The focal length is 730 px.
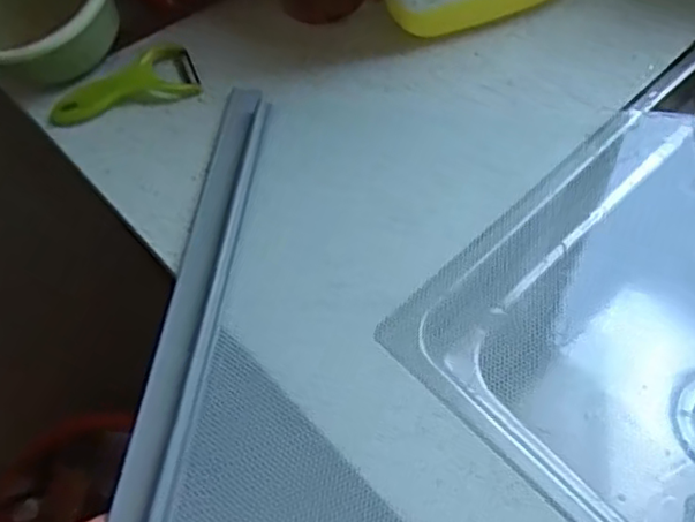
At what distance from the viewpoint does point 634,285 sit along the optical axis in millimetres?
757

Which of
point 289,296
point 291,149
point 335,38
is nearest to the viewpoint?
point 289,296

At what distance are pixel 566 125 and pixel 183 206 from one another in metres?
0.325

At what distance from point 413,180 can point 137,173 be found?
23.2 centimetres

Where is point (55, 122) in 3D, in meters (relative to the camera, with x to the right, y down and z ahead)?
(-0.255, -0.122, 0.665)

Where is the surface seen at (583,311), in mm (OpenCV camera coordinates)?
(252, 54, 764)

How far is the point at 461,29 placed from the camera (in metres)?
0.663

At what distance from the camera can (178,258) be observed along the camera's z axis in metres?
0.589

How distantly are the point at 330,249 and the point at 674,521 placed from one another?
0.425 m

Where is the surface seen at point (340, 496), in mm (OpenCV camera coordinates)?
(-4, 154, 489)

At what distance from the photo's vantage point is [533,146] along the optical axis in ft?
1.961

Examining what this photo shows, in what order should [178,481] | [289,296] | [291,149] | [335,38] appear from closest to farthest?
[178,481]
[289,296]
[291,149]
[335,38]

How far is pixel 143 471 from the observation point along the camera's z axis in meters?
0.501

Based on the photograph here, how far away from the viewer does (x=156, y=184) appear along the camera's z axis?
2.023 ft

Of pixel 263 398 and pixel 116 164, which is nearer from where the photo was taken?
pixel 263 398

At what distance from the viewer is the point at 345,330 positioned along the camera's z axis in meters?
0.541

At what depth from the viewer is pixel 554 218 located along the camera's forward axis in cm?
59.2

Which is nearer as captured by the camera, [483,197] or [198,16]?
[483,197]

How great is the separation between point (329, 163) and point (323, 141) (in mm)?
23

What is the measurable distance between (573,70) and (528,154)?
0.337 ft

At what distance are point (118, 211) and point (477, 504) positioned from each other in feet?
1.227

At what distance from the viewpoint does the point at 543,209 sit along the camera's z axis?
58.1cm

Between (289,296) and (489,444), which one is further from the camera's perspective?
(289,296)
